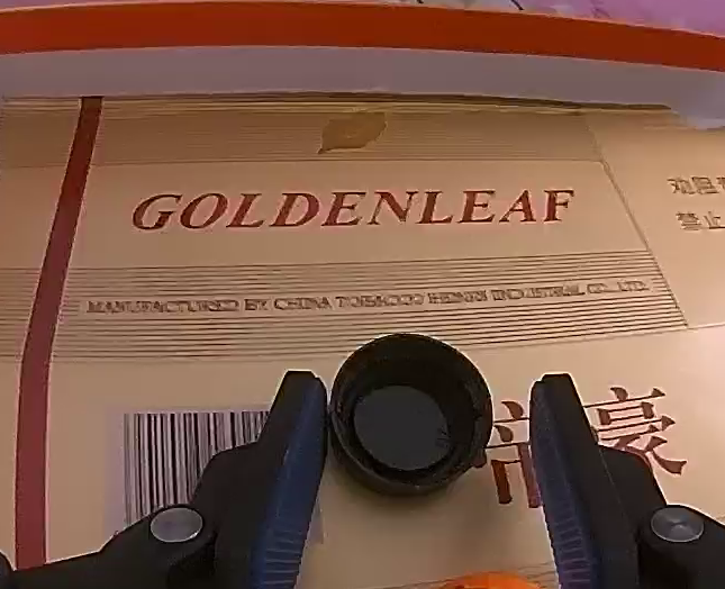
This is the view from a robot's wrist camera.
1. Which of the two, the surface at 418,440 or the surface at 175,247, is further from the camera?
the surface at 175,247
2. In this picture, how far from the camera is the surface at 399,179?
18.1 centimetres
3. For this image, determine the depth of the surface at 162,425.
13.3 centimetres
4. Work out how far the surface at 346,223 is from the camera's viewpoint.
17.1 centimetres
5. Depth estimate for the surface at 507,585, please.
11.6 centimetres
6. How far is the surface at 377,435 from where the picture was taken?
13.1 centimetres
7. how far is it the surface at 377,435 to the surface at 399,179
7.6 centimetres
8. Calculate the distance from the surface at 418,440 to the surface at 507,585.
3.3 centimetres
